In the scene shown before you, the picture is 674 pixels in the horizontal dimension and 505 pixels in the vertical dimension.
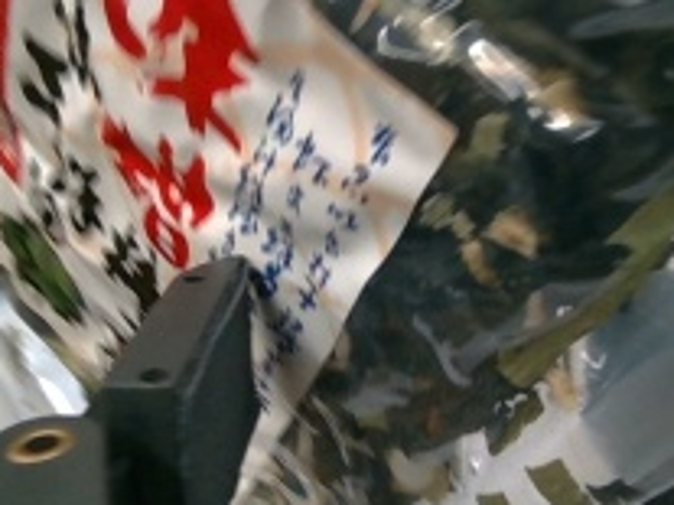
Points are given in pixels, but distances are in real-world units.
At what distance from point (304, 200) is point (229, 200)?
0.02m

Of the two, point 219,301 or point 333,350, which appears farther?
point 333,350

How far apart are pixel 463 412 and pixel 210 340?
0.05m

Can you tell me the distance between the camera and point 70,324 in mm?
181

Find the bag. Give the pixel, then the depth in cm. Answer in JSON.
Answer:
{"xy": [454, 193], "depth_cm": 10.3}

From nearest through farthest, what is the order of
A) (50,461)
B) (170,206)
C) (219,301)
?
(50,461), (219,301), (170,206)

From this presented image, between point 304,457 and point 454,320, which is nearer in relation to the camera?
point 454,320

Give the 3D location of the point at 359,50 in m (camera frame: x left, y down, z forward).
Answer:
(-0.003, -0.030, 0.104)

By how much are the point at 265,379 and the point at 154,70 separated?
61 mm

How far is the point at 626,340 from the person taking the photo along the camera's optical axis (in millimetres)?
99

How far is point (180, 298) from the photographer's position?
94 mm

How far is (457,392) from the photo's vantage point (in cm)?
11.4

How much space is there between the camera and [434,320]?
0.365 feet

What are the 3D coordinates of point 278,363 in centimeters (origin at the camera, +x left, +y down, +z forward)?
(1.1, 2.1, 13.6)

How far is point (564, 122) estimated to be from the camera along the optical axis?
91mm

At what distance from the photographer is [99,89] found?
139 mm

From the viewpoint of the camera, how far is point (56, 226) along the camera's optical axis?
0.537ft

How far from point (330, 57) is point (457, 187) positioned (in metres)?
0.03
